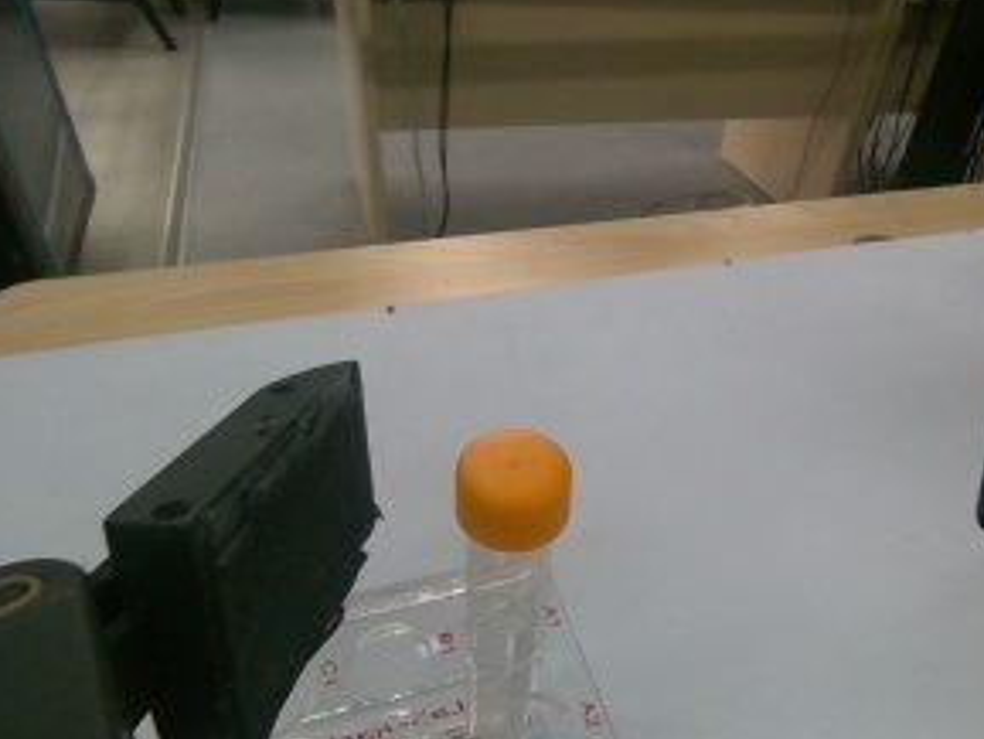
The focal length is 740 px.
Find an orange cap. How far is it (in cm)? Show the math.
Location: (512, 475)
Endpoints: (514, 430), (514, 549)
Size in the image = 549 - 430 = 119 px
Actual size ≈ 2.2 cm
Depth = focal length × actual size / size in the image = 740 × 2.2 / 119 = 13.7 cm
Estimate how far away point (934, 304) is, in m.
0.432
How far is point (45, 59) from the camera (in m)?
1.502
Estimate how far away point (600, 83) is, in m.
1.532
